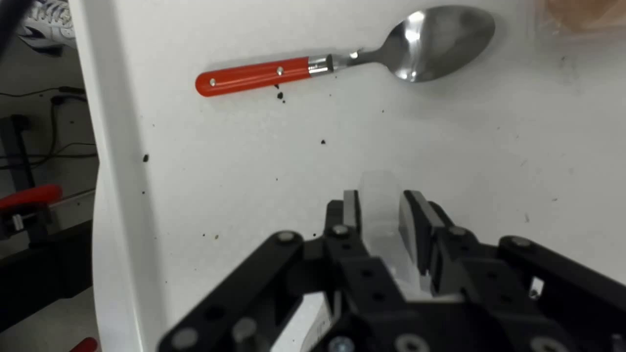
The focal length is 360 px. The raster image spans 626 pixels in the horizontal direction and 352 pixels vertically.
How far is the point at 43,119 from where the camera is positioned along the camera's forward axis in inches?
45.97

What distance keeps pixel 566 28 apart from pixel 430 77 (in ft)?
0.250

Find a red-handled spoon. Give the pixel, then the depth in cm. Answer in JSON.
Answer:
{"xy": [435, 43], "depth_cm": 21.1}

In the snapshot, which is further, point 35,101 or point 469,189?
point 35,101

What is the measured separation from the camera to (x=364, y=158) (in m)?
0.246

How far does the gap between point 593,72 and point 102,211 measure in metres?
0.379

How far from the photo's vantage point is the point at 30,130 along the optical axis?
1191 millimetres

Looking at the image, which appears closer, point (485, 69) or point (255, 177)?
point (485, 69)

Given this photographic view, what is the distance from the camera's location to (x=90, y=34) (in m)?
0.260

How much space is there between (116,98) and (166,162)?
6.0cm

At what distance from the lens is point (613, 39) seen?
0.199 metres

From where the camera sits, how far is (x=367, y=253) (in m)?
0.114

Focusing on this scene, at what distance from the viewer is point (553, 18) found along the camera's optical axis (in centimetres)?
20.1

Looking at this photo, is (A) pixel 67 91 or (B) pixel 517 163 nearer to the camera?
(B) pixel 517 163

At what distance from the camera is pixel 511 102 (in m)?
0.218

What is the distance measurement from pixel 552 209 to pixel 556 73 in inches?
3.29

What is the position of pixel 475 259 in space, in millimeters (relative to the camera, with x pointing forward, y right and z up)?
(108, 49, -25)

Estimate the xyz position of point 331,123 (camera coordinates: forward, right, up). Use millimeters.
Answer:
(246, 12, 36)
